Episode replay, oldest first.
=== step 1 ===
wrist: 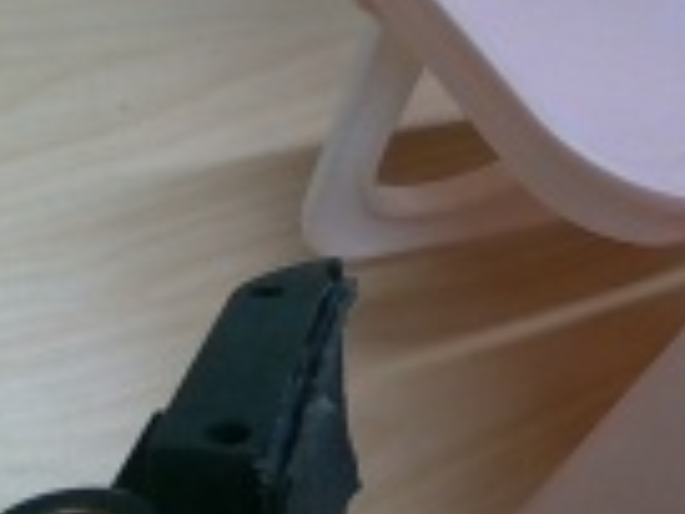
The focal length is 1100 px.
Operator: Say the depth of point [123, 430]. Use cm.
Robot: 25.9 centimeters, roughly.
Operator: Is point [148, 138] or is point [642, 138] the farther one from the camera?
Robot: Point [148, 138] is the more distant one.
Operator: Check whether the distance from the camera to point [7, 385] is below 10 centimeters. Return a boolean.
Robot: False
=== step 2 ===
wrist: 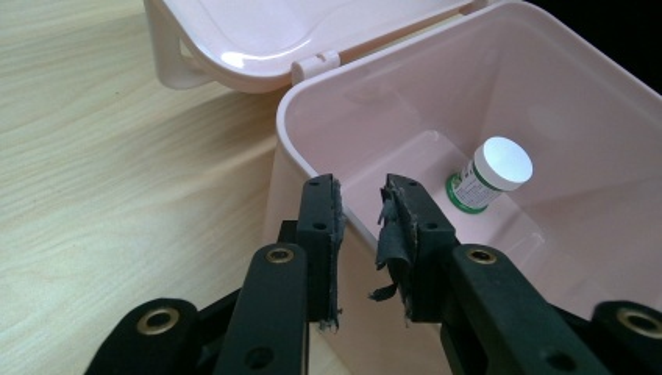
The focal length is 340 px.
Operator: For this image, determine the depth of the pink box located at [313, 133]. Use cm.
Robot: 17.0 centimeters from the camera.
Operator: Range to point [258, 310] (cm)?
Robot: Maybe 5.7 centimeters.
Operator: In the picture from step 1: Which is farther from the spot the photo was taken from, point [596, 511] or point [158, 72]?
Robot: Point [158, 72] is further away.
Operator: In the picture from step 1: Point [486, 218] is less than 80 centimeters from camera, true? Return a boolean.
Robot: True
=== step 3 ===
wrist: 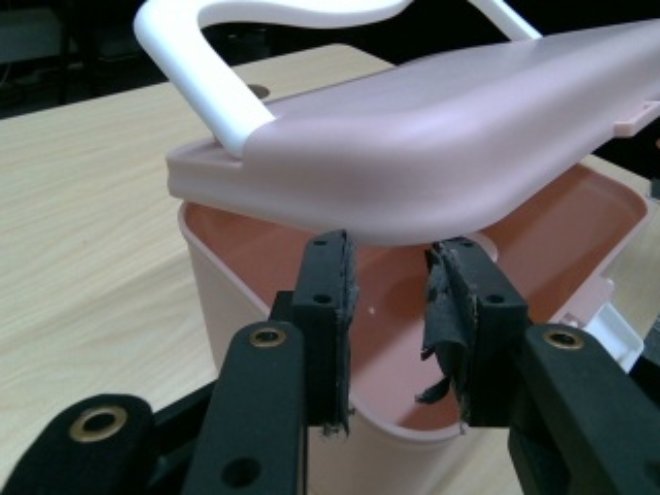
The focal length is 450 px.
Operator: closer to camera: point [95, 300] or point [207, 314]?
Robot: Point [207, 314] is closer.
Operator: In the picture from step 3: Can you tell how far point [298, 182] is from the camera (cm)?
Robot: About 13.2 centimeters from the camera.
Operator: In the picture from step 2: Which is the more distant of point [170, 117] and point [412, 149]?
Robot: point [412, 149]
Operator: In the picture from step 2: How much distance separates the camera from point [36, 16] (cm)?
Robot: It's about 27.7 centimeters away.
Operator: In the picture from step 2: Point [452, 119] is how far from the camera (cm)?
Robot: I'd estimate 30.3 centimeters.
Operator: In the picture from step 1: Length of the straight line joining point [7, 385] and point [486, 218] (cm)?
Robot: Somewhere around 13.8 centimeters.
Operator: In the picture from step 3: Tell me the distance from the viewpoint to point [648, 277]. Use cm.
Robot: 37.9 centimeters, roughly.
